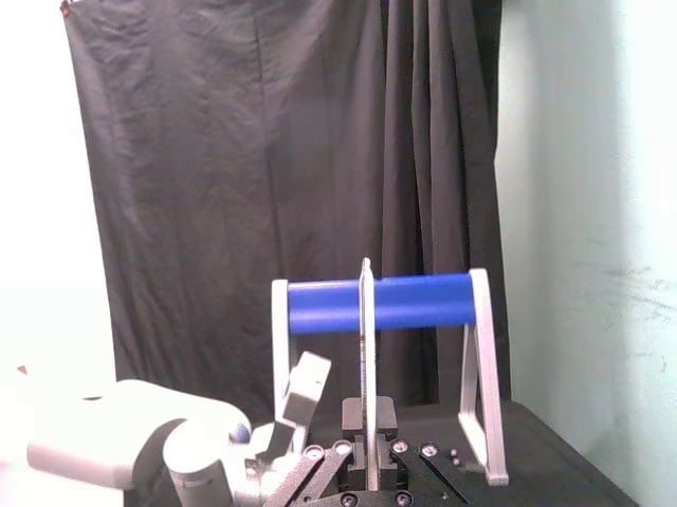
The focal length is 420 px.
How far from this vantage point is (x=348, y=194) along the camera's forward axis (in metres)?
1.223

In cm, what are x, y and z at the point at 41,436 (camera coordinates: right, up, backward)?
(-28.0, -16.5, -38.5)

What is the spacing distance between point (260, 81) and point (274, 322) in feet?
3.112

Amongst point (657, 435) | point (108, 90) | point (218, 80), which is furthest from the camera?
point (108, 90)

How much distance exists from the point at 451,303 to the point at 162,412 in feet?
1.236

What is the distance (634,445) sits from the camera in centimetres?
86.5

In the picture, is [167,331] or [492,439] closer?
[492,439]

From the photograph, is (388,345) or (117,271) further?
(117,271)

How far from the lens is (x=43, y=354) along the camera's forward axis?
1.506m

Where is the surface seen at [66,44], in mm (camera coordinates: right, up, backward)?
(-949, 741, -1417)

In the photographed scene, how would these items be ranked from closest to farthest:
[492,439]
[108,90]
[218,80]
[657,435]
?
1. [492,439]
2. [657,435]
3. [218,80]
4. [108,90]

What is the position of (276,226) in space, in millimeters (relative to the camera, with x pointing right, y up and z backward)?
(-205, 105, -1299)

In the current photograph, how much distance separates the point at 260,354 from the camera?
4.452 ft

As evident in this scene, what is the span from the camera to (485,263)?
90.4cm

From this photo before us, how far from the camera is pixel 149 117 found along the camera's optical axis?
1385 millimetres

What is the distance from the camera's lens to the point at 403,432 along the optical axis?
689mm

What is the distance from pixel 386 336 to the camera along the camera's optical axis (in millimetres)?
1124

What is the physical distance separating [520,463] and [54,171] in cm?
164.8

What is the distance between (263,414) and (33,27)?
5.071 feet

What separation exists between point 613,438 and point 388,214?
734 mm

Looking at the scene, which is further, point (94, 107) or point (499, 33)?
point (94, 107)

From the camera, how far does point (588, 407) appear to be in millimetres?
1003

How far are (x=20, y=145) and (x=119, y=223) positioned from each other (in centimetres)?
45.1
